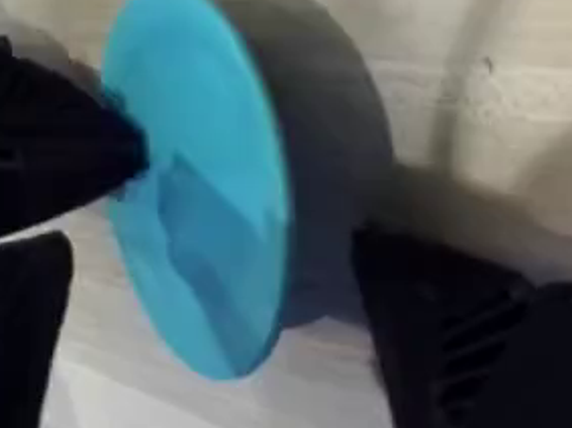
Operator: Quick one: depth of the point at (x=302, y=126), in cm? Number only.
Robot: 21.0
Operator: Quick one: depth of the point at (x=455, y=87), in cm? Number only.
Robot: 18.1
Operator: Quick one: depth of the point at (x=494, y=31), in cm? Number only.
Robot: 17.2
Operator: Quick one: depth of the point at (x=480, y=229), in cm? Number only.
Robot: 19.0
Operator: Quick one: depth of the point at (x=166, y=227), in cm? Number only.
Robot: 23.1
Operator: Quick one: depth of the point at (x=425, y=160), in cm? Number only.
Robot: 19.2
